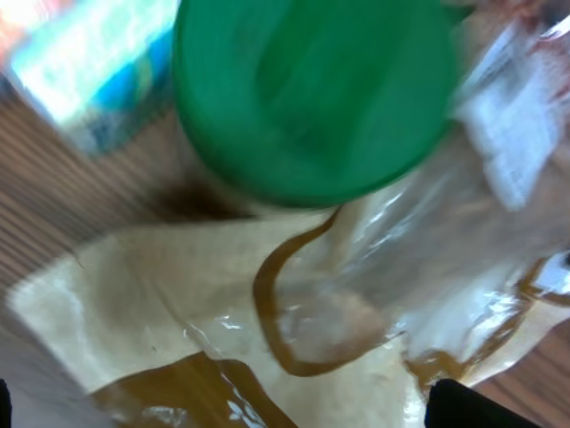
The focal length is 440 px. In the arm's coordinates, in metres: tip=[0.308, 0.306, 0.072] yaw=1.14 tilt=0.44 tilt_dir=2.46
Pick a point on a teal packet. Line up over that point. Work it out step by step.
Teal packet: at (86, 73)
Where the gripper would land: (207, 352)
Error right in the image: about -0.034 m
Error up in the image: about 0.082 m
Image right, in the arm's axes = (cos(yaw), sin(yaw)) = (cos(1.14), sin(1.14)) = (0.418, 0.909)
Image up, in the arm's axes = (-sin(yaw), cos(yaw)) = (-0.909, 0.418)
Move = error right * image right + error up * image up = -0.034 * (0.418, 0.909) + 0.082 * (-0.909, 0.418) = (-0.089, 0.003) m
Target = tip + move = (0.308, 0.306) + (-0.089, 0.003) = (0.219, 0.309) m
Length of the move = sqrt((-0.089)^2 + 0.003^2) = 0.089 m
Lined up before moving (within 0.02 m)? 0.089 >= 0.02, so no
